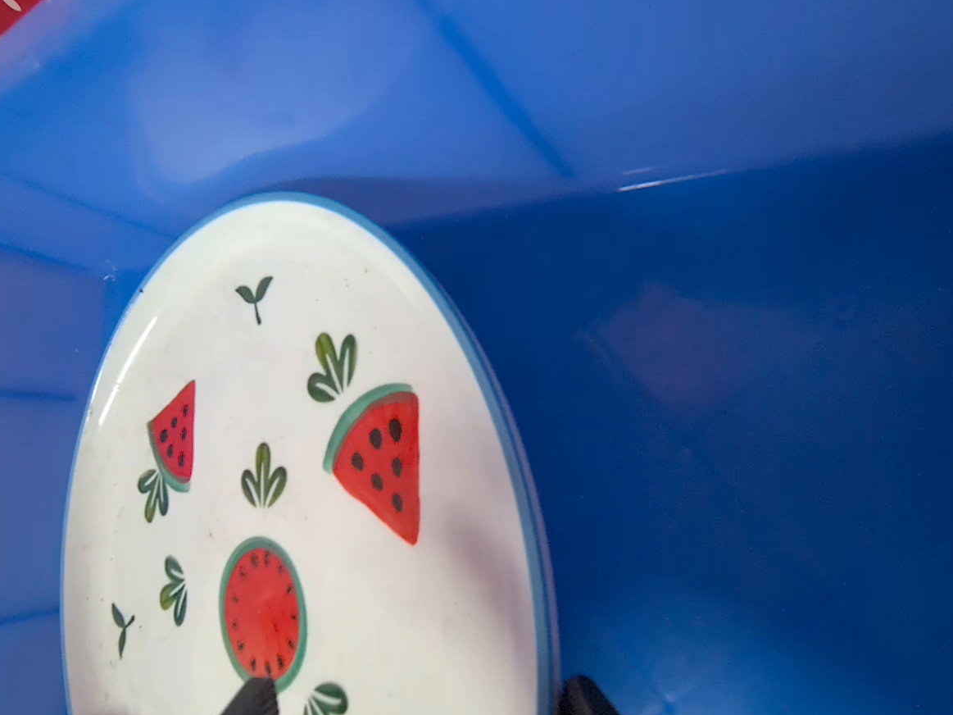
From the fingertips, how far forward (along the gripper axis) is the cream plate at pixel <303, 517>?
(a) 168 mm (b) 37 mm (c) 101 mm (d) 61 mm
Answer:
(d) 61 mm
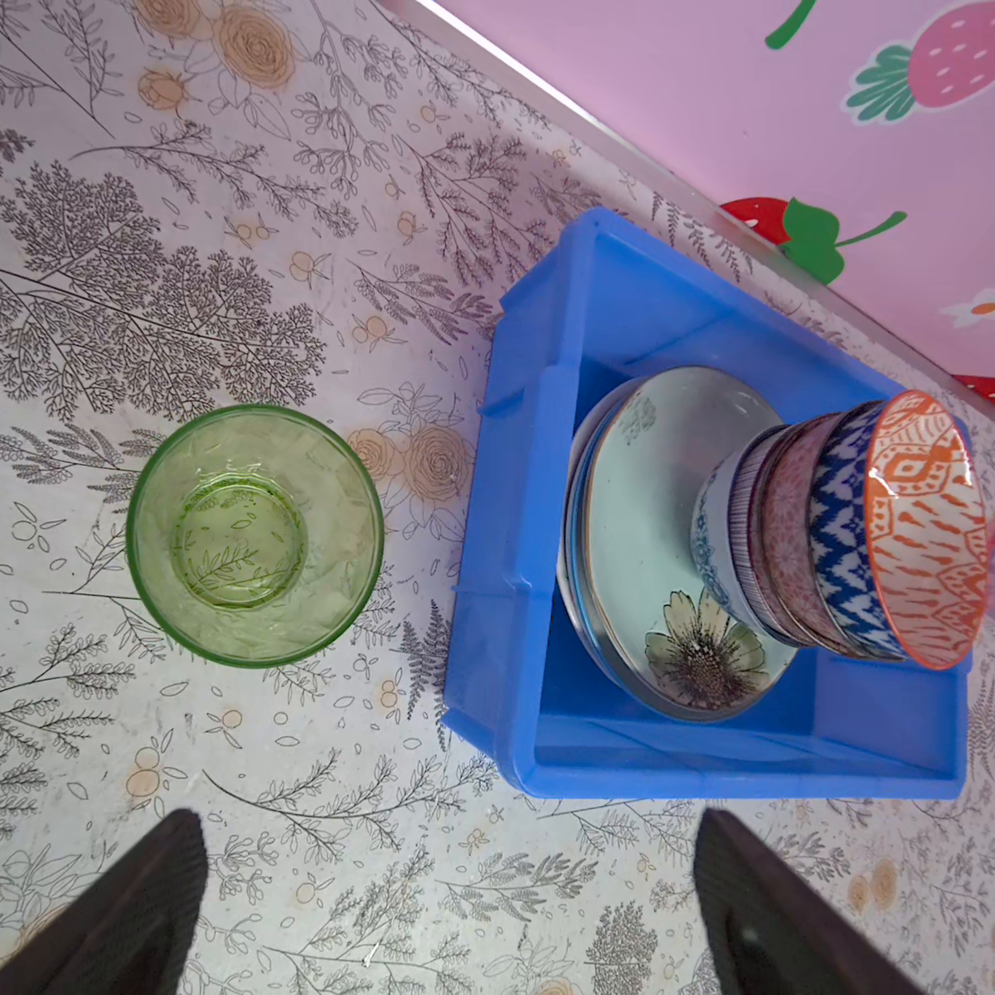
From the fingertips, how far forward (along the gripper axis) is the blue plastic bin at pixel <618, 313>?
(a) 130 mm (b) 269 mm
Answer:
(b) 269 mm
